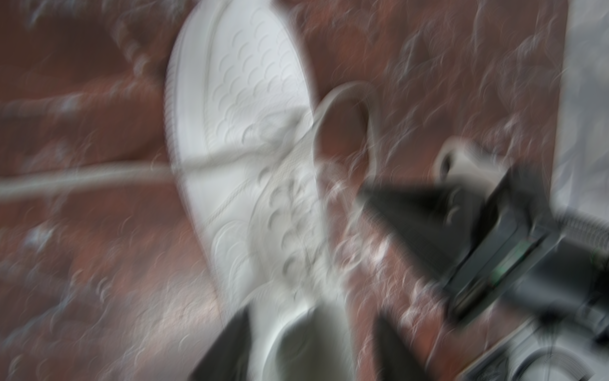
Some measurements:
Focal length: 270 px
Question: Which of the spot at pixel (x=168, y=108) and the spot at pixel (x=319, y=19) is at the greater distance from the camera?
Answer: The spot at pixel (x=319, y=19)

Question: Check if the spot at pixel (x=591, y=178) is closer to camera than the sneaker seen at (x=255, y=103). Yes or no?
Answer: No

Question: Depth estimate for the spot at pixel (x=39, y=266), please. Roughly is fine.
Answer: About 18 centimeters

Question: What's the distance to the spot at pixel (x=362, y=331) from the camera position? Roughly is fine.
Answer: About 33 centimeters

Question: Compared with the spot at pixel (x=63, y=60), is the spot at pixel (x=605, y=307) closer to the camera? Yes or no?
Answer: Yes

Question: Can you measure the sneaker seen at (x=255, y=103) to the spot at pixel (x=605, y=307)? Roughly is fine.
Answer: About 22 centimeters

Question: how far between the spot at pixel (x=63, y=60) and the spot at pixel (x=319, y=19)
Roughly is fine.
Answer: About 19 centimeters

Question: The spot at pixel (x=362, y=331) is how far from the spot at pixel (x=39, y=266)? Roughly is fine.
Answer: About 30 centimeters

